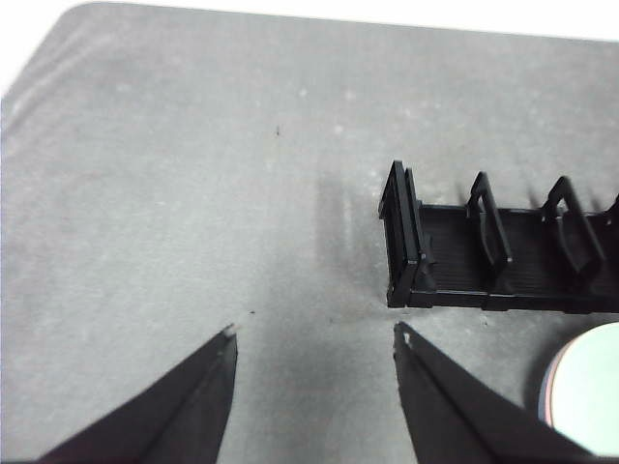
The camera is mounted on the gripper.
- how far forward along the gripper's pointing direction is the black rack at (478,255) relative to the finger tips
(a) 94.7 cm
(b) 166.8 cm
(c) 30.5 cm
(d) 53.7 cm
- c
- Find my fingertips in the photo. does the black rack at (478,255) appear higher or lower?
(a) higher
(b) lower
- a
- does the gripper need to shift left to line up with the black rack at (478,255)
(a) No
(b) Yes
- a
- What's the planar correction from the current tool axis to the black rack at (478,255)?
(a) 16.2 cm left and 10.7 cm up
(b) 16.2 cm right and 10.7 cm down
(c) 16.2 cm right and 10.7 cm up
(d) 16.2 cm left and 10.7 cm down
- b
